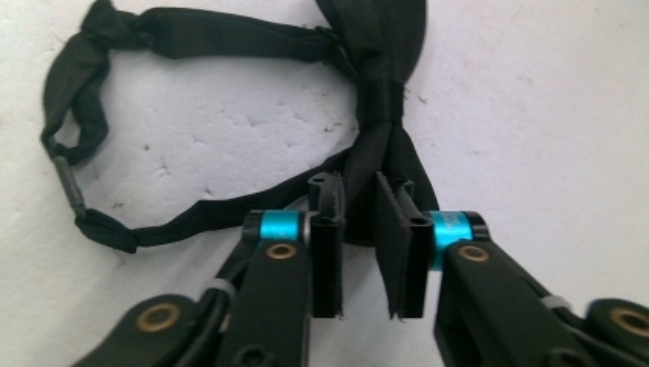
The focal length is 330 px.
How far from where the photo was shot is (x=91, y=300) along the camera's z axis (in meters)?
0.100

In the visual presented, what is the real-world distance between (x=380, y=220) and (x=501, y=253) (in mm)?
31

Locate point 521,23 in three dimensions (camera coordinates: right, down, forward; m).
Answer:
(0.090, -0.073, 0.151)

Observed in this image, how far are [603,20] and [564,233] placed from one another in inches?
4.34

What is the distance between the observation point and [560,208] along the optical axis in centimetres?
13.5

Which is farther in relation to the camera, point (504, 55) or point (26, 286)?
point (504, 55)

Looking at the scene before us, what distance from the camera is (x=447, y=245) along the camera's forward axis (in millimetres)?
74

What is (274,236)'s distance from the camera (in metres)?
0.075

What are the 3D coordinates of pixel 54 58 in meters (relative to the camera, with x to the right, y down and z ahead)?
(-0.092, -0.042, 0.112)

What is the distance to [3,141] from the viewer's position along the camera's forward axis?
4.12 inches

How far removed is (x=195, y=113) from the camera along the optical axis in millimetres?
117

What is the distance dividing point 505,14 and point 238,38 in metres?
0.121

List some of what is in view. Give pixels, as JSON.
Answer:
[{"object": "bow tie", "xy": [378, 46]}]

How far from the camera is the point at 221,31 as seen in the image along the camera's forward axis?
0.379 ft

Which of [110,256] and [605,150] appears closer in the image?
[110,256]

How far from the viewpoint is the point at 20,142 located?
10.5cm

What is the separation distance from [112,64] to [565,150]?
18.1 centimetres

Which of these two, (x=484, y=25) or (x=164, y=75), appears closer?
(x=164, y=75)
